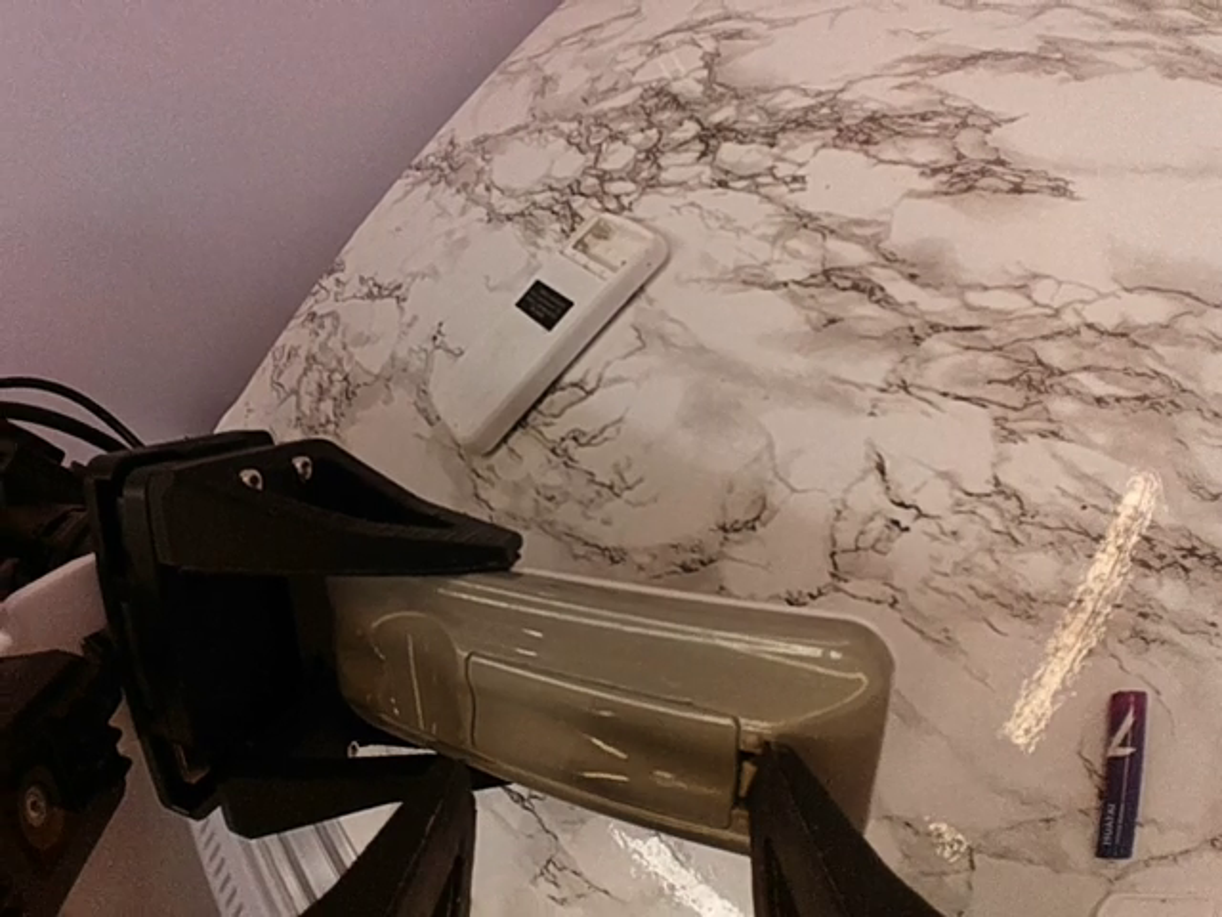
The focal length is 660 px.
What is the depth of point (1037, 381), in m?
0.177
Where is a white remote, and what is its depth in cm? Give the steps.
Location: (583, 285)
Edges: (450, 429), (636, 224)
Apparent size = sqrt((636 - 450)^2 + (429 - 224)^2) = 277 px
True size: about 13.0 cm
Depth = focal length * true size / apparent size = 660 * 13.0 / 277 = 31.0 cm
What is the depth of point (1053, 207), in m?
0.195
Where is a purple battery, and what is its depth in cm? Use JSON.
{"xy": [1127, 711], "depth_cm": 11.8}
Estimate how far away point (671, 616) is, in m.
0.109
